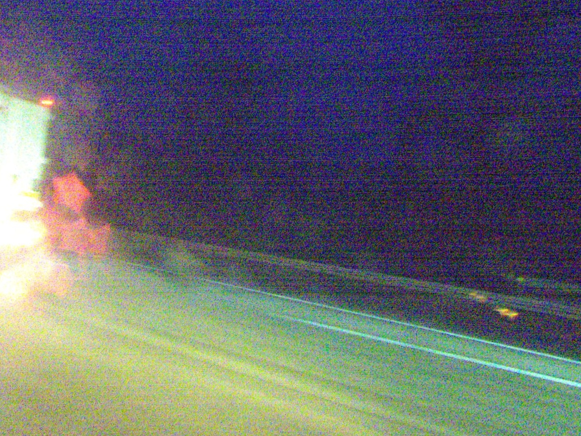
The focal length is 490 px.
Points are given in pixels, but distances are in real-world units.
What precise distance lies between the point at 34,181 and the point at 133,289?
12.1 feet

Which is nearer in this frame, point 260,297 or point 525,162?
point 260,297

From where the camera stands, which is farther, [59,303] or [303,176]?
[303,176]

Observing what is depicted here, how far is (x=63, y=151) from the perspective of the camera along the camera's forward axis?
1158 centimetres

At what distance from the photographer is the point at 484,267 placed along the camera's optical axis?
832 inches

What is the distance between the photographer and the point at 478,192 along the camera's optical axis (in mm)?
21460

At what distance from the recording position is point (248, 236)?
25.7 meters

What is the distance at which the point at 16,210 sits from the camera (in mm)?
10493

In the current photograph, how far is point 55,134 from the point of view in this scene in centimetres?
1133

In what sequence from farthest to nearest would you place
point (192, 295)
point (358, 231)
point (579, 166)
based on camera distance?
point (579, 166), point (358, 231), point (192, 295)

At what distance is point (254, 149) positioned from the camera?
31.7 meters

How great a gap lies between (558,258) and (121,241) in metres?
21.8

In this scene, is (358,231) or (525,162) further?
(358,231)

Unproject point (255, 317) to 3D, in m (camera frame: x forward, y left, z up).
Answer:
(8.75, 0.64, -1.73)

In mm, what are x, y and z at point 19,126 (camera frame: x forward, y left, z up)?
(10364, 6056, 1956)

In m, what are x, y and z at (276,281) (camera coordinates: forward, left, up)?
(16.80, 0.52, -2.11)

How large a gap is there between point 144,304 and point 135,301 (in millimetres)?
164

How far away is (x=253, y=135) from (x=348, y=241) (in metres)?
12.3

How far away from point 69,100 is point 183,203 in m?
21.3

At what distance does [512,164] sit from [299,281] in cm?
1089

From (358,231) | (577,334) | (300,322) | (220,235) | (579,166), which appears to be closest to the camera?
(300,322)

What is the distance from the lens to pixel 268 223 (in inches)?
1047

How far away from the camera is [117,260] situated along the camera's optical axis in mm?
15511
